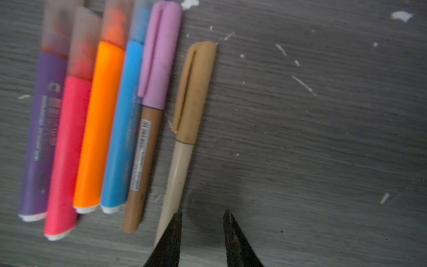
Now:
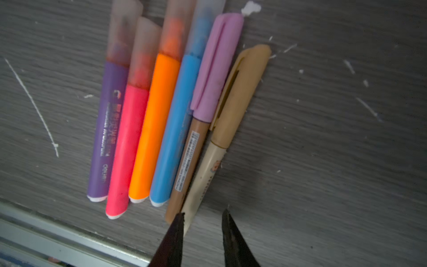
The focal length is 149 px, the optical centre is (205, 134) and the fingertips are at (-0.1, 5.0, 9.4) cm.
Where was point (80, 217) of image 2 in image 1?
[14, 249]
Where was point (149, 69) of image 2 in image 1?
[91, 59]
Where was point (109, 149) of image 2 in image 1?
[47, 152]
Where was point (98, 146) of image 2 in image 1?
[32, 149]
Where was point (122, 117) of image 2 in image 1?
[62, 113]
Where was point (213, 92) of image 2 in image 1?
[160, 77]
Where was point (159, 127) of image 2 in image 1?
[105, 119]
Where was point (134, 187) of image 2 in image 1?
[80, 193]
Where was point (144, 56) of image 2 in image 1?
[84, 45]
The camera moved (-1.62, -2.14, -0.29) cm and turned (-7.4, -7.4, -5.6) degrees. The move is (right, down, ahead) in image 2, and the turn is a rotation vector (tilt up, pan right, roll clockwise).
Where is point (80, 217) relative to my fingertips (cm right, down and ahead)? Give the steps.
Same point in image 1: (14, 249)
Lens distortion: small
With the camera's turn undone = (14, 249) rotated by (7.4, 7.4, 5.6) degrees = (61, 194)
Shift in y = 194 − 217 = -23 px
Pixels from centre = 194 − 134 = 60 px
Depth = (focal length × move down − pixels from centre × move ahead) ÷ shift = (149 × (-2.14) − 60 × (-0.29)) ÷ (-23) = (-318.86 − (-17.4)) ÷ (-23) = -301.46 ÷ (-23) = 13.1 cm
Right of the camera ≈ -10.9 cm
Down from the camera ≈ 6.8 cm
From the fingertips = (right, down, depth) − fingertips = (-10.9, 6.8, 13.1) − (-0.1, 5.0, 9.4) = (-10.8, 1.8, 3.7) cm
Is that point where the fingertips would close? no
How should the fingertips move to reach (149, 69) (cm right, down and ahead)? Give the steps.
Same point in image 1: (91, 59)
Lens distortion: small
With the camera's turn undone = (91, 59) rotated by (7.4, 7.4, 5.6) degrees = (120, 31)
Shift in y = 31 − 69 = -38 px
Pixels from centre = 31 − 134 = -103 px
Depth = (focal length × move down − pixels from centre × move ahead) ÷ shift = (149 × (-2.14) − (-103) × (-0.29)) ÷ (-38) = (-318.86 − 29.87) ÷ (-38) = -348.73 ÷ (-38) = 9.2 cm
Right of the camera ≈ -3.4 cm
Down from the camera ≈ -3.7 cm
From the fingertips = (right, down, depth) − fingertips = (-3.4, -3.7, 9.2) − (-0.1, 5.0, 9.4) = (-3.3, -8.7, -0.2) cm
Is that point where the fingertips would close? no
